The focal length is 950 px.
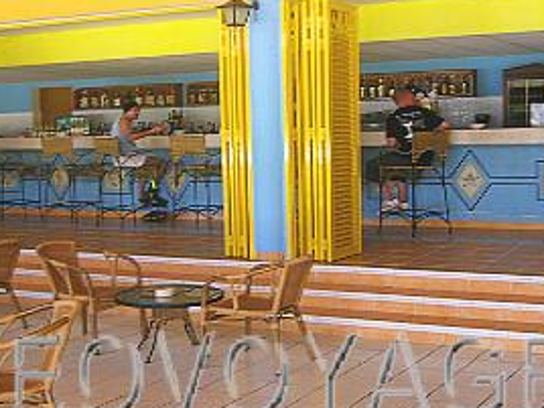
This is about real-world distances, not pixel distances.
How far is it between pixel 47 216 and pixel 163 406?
7767mm

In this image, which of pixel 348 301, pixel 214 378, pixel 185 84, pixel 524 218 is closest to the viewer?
pixel 214 378

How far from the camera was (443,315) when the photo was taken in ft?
22.8

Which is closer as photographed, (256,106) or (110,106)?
(256,106)

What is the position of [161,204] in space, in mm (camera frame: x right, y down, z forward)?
(-1346, -5, 11696)

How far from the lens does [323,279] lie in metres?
7.75

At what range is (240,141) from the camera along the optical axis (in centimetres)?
850

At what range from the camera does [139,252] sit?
894 centimetres

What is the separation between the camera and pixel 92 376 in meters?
6.11

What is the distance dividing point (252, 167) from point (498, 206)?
312cm

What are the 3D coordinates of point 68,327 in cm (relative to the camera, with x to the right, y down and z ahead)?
(-88, 53, 419)

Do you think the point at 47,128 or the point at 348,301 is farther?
the point at 47,128

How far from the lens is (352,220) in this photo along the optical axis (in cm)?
834

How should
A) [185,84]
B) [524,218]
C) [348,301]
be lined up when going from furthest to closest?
1. [185,84]
2. [524,218]
3. [348,301]

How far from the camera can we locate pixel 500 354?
6.34m

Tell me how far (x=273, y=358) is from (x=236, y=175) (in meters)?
2.50

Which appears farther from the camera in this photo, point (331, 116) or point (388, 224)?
point (388, 224)

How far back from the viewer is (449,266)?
24.7 feet

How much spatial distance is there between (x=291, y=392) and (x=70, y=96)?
10996 millimetres

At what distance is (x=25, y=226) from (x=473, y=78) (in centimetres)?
569

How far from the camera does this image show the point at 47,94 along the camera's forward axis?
1538 cm

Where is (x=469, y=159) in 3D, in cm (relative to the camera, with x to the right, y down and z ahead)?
(213, -48, 1013)

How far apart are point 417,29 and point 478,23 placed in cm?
62
